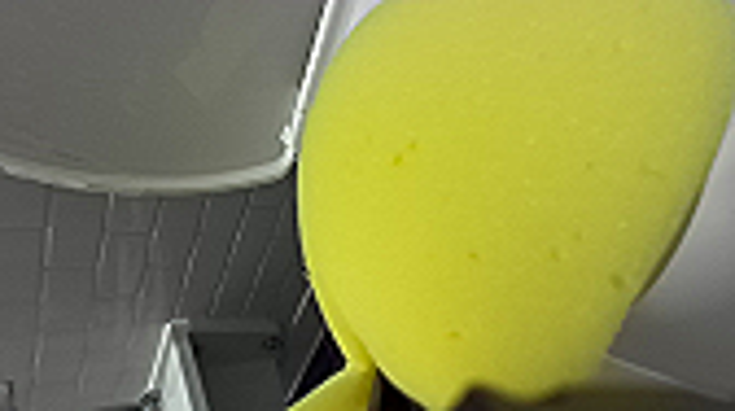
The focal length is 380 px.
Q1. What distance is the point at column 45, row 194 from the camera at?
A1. Close to 23.9 inches.

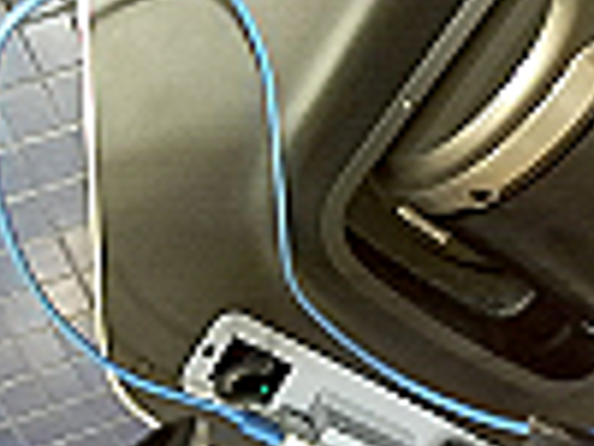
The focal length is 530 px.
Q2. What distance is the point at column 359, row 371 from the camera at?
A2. Close to 12.0 inches.

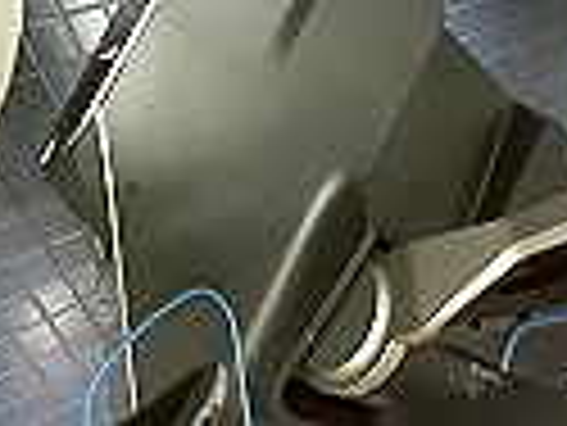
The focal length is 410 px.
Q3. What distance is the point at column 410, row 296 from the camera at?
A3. Close to 11.9 inches.

